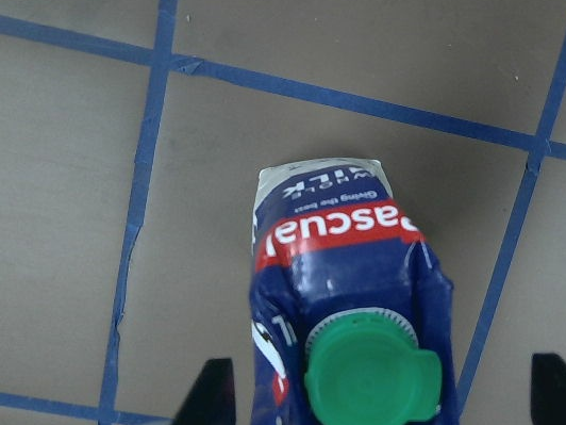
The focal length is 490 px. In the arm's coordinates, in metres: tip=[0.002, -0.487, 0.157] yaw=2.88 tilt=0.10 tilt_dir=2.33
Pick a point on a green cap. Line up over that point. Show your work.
Green cap: at (371, 376)
Where the gripper would land: (379, 366)
Offset right in the image ≈ -0.007 m
Offset up in the image ≈ 0.015 m, after correcting for the viewing angle (in raw pixels, the point is below the landing spot)
Image right, in the arm's axes = (cos(yaw), sin(yaw)) = (cos(2.88), sin(2.88)) = (-0.966, 0.259)
Image up, in the arm's axes = (-sin(yaw), cos(yaw)) = (-0.259, -0.966)
Move = offset right × image right + offset up × image up = -0.007 × (-0.966, 0.259) + 0.015 × (-0.259, -0.966) = (0.003, -0.016) m
Target = tip + move = (0.002, -0.487) + (0.003, -0.016) = (0.005, -0.503) m
Length of the move = √(0.003² + (-0.016)²) = 0.016 m
Lined up before the move (within 0.02 m)? 0.016 < 0.02, so yes
